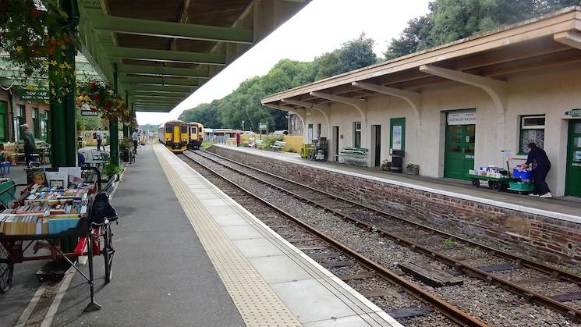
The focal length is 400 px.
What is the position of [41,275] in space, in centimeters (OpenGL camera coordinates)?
(-276, -124, -446)

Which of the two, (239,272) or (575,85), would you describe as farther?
(575,85)

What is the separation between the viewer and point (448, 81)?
13.1 metres

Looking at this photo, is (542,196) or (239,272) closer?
(239,272)

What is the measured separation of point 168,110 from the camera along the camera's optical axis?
111ft

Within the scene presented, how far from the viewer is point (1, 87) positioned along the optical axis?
14992 millimetres

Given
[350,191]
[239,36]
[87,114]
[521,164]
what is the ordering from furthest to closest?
1. [87,114]
2. [350,191]
3. [521,164]
4. [239,36]

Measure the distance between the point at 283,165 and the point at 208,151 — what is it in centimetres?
2340

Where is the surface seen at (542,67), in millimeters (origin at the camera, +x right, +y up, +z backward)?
(6246, 2379, -9961)

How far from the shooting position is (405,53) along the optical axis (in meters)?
44.6

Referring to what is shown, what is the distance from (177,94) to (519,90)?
1582 cm

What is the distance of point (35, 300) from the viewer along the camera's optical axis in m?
4.02

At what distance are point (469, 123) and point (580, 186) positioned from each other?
3.82 m

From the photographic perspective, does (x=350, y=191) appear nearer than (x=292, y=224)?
No

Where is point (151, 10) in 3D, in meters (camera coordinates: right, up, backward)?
(-2.92, 3.21, -8.44)

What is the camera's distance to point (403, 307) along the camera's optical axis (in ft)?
15.8

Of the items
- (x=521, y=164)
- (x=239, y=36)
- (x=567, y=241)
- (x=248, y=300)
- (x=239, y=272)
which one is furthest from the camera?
(x=521, y=164)

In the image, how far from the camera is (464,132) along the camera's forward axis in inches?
511

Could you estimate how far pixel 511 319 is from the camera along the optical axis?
467 cm

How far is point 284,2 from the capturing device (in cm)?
748

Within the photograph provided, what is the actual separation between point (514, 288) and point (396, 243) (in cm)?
250

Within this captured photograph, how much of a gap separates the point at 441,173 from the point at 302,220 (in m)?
6.59

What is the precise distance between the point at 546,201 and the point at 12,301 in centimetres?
988
